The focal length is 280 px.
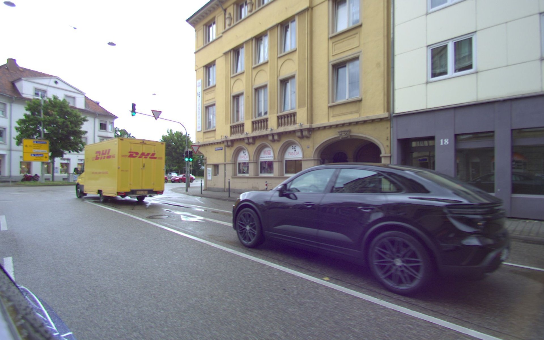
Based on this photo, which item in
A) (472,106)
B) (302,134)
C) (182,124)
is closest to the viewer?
(472,106)

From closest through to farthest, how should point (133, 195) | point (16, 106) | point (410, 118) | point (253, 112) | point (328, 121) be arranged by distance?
1. point (410, 118)
2. point (133, 195)
3. point (328, 121)
4. point (253, 112)
5. point (16, 106)

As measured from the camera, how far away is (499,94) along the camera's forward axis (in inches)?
358

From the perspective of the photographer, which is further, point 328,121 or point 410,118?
point 328,121

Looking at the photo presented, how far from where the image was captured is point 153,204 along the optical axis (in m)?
12.2

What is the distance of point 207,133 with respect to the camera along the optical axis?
72.5 ft

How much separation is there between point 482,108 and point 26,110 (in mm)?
50991

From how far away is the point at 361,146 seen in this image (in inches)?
595

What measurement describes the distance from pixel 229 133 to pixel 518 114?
49.2 ft

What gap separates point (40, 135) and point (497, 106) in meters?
44.8

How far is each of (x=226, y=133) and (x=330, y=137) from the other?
8.49m

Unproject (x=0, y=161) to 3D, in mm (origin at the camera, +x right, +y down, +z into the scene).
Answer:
(-39036, -1074, 41209)

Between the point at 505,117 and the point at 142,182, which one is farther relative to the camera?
the point at 142,182

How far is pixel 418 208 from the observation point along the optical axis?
10.3ft

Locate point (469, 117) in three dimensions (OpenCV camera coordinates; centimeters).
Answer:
(689, -171, 968)

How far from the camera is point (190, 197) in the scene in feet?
56.4

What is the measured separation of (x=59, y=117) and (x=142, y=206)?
112ft

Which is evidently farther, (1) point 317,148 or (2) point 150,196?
(1) point 317,148

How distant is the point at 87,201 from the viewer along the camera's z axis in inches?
524

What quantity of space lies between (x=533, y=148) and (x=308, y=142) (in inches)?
398

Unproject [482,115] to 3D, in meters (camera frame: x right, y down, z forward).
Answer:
(7.14, -1.74, 9.41)

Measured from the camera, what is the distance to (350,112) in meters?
13.0

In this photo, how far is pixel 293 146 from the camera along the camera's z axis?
16.1m
